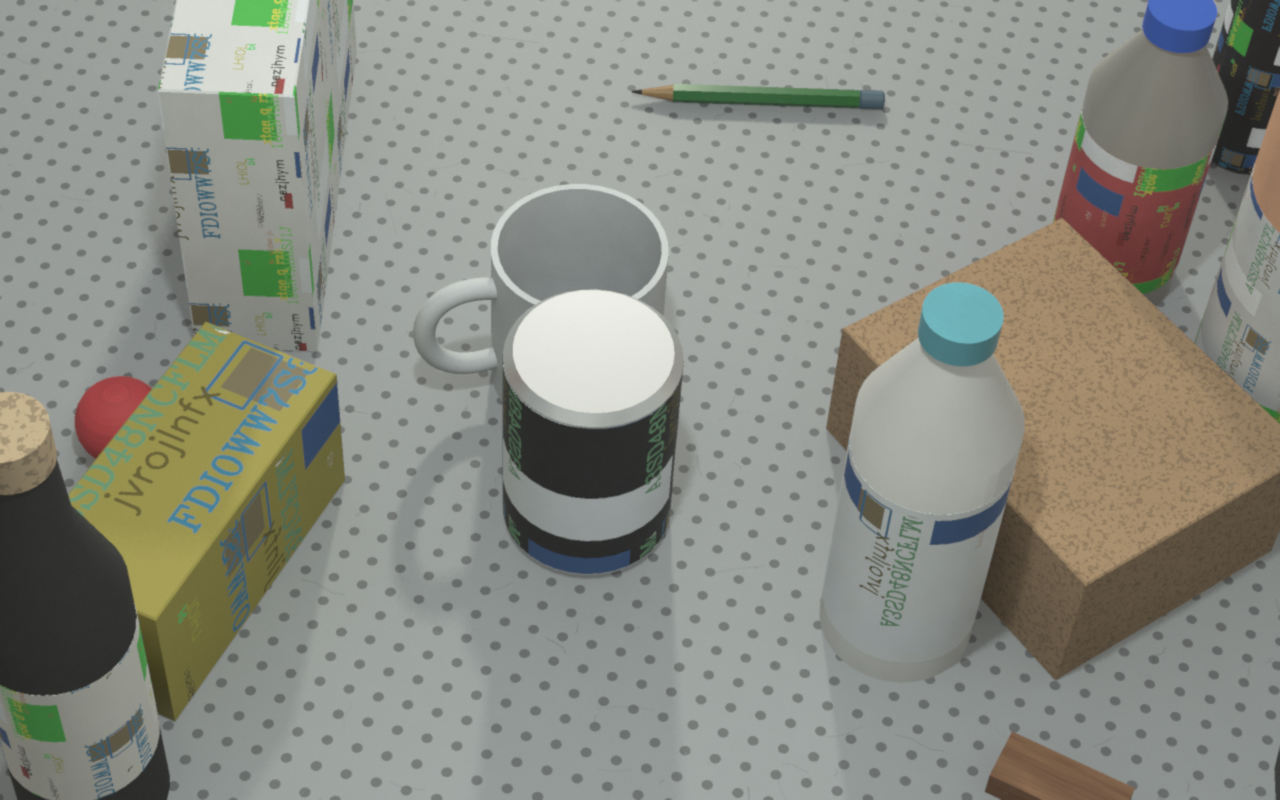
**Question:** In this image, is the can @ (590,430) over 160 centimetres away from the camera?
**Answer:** No

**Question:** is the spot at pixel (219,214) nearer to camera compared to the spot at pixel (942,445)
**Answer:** No

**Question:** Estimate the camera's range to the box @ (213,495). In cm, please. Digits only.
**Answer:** 97.3

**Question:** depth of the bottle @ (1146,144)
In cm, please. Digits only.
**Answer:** 107.0

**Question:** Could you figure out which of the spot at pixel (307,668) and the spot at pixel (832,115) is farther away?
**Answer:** spot at pixel (832,115)

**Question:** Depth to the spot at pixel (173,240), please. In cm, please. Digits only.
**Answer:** 116.2

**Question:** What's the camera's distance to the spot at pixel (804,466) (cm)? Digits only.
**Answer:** 109.1

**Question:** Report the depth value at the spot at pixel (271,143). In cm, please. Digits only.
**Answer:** 101.7

